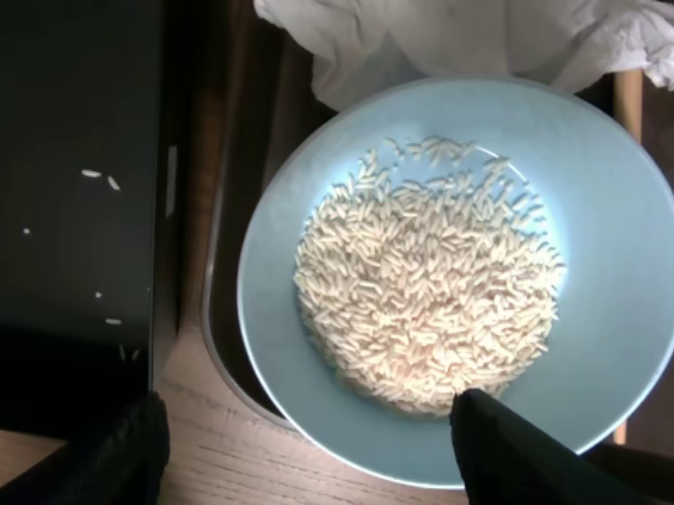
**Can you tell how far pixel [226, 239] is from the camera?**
16 cm

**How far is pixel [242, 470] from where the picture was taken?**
20 cm

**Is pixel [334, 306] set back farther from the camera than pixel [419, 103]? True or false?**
True

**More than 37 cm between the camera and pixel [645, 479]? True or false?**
False

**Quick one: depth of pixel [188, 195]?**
17 cm

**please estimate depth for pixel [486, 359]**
16 cm

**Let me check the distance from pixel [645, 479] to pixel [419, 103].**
18 cm

